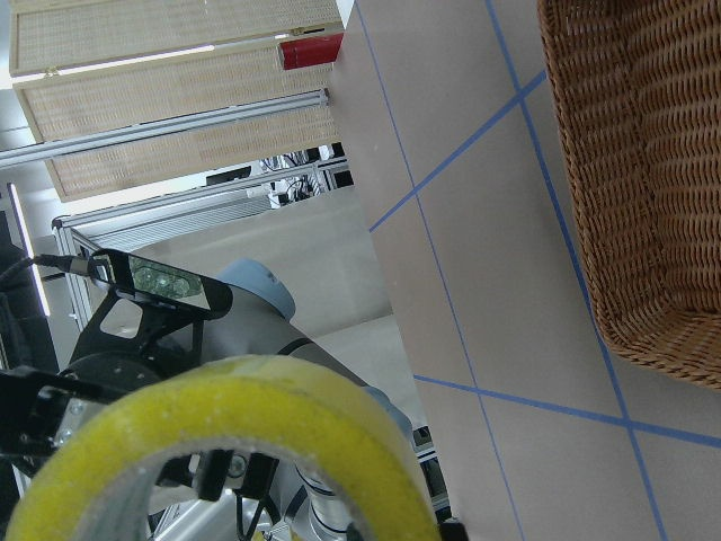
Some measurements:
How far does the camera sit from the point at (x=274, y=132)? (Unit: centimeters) Its depth is about 183.0 centimeters.
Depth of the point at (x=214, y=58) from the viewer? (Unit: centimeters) Estimated at 168.0 centimeters.
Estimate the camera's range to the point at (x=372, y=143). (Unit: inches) It's 46.2 inches away.
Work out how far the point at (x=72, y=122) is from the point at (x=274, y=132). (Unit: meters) Roughly 0.629 meters.
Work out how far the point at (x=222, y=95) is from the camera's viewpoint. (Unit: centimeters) Estimated at 172.0 centimeters.
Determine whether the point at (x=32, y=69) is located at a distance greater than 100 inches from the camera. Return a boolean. false
